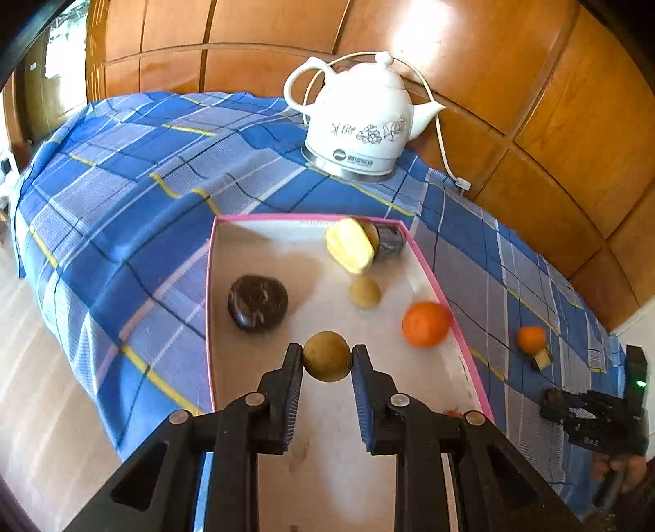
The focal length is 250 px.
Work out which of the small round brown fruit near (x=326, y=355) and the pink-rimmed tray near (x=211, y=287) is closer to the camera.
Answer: the small round brown fruit
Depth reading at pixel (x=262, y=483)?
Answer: 0.117 m
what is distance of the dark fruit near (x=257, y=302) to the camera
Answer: 0.165 m
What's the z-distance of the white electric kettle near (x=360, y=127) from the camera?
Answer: 0.276 m
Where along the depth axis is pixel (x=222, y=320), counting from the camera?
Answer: 0.173 m
